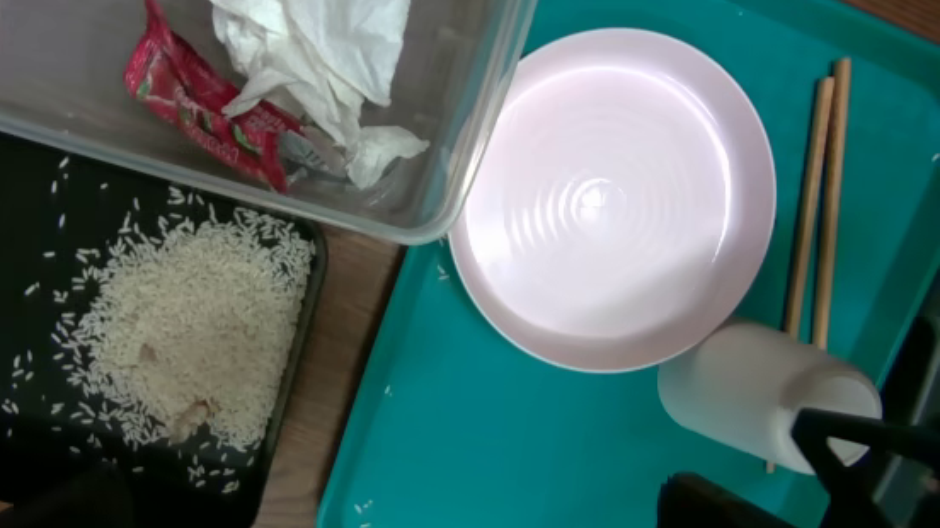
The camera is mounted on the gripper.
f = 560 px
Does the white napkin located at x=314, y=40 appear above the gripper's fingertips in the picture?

Yes.

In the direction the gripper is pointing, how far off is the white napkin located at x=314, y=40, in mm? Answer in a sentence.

The white napkin located at x=314, y=40 lies ahead of the gripper tips, along the gripper axis, by 203 mm.

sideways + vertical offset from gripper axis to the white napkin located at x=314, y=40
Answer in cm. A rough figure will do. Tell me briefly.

You'd move 4 cm left and 7 cm up.

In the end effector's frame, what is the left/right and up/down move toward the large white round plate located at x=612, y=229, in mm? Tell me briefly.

Go 125 mm right and 33 mm down.

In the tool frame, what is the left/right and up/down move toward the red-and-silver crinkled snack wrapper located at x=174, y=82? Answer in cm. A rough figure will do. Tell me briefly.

Move 10 cm left and 5 cm up.

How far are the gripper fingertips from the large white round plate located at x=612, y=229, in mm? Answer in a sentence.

Measured from the fingertips, the large white round plate located at x=612, y=229 is 269 mm away.

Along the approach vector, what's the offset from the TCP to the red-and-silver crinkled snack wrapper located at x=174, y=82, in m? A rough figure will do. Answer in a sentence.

In the gripper's forward direction, the gap from the tips to the red-and-silver crinkled snack wrapper located at x=174, y=82 measures 0.19 m.

